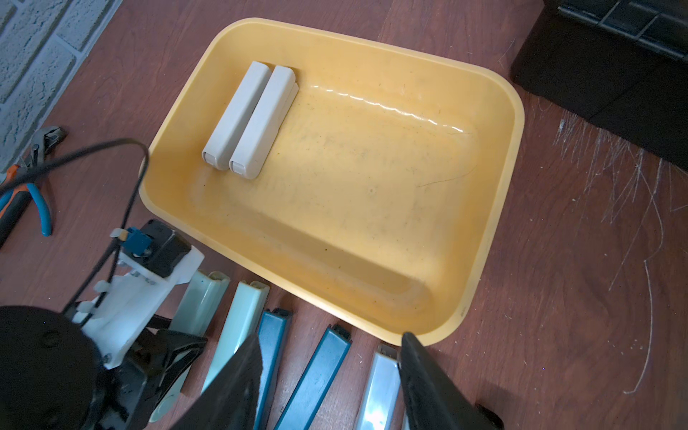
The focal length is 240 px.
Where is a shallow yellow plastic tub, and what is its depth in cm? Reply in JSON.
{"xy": [364, 218], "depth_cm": 28.1}
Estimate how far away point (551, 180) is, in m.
0.264
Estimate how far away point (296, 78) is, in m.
0.331
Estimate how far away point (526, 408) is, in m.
0.222
